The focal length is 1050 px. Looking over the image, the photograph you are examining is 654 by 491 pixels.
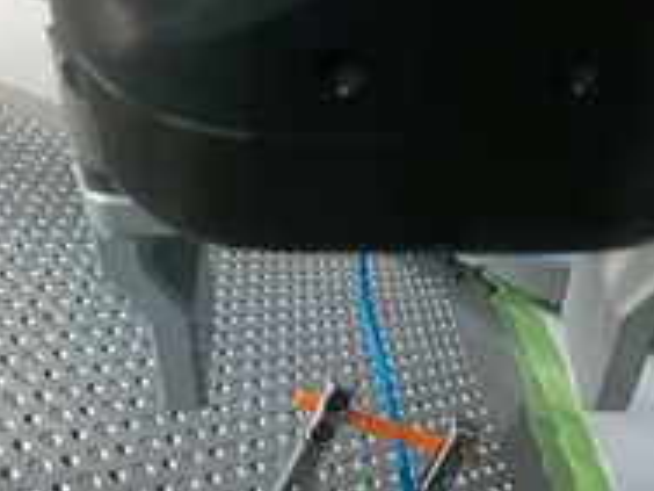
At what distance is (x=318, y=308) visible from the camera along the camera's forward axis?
2.187 feet

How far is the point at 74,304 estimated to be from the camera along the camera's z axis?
1.778 ft

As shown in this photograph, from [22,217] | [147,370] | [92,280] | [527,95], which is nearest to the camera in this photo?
[527,95]

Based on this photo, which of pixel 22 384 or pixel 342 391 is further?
pixel 22 384

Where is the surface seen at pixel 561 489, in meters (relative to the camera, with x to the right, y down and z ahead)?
(0.130, 0.135, 0.577)

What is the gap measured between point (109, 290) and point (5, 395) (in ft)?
0.44

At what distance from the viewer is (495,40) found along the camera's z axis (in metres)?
0.08

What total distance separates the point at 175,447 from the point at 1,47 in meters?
0.54

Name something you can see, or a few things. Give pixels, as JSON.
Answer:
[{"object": "blue cable", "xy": [380, 360]}, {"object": "orange-tipped clip", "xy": [380, 423]}]

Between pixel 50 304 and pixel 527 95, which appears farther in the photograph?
pixel 50 304

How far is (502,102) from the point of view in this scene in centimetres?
8.0

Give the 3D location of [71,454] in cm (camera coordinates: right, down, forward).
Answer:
(-10.5, 8.5, 42.6)

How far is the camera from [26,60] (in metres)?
0.89

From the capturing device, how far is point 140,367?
0.51 meters

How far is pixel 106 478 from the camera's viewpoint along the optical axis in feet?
1.38

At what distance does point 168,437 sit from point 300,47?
410mm

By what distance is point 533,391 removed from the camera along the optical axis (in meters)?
0.69
